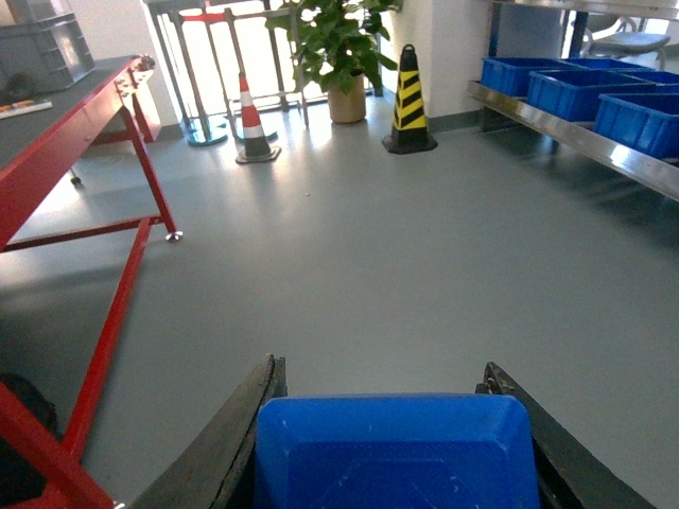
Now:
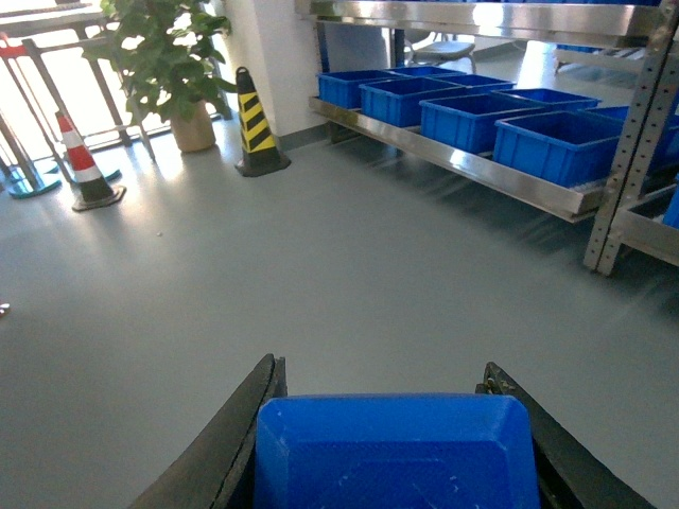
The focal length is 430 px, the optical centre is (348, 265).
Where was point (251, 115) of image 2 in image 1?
[409, 93]
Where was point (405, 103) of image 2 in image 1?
[580, 95]
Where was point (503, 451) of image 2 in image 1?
on the gripper
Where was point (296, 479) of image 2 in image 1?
on the gripper
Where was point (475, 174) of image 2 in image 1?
[655, 181]
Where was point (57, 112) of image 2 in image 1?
[240, 73]
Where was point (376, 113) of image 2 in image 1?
[543, 104]
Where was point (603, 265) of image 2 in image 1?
out of view
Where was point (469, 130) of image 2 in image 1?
[656, 132]
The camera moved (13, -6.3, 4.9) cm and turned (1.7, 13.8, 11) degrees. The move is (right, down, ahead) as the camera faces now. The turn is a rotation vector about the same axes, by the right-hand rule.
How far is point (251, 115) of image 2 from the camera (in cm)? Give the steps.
Match in image 1: (409, 93)
Lens distortion: small
With the camera's turn undone = (409, 93) rotated by (-1.7, -13.8, -11) degrees = (273, 108)
Disparity in x = 273 - 251 = 22 px
Pixels from centre = 273 - 348 = -75 px
Depth = (focal length × move right - pixels from centre × move ahead) / disparity = (430 × 13 - (-75) × 4.9) / 22 = (5590 - (-367.5)) / 22 = 5957.5 / 22 = 270.8 cm
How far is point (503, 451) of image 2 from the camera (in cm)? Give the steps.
Match in image 1: it moves with the camera, so can't triangulate
Depth by eye ≈ 6.2 cm
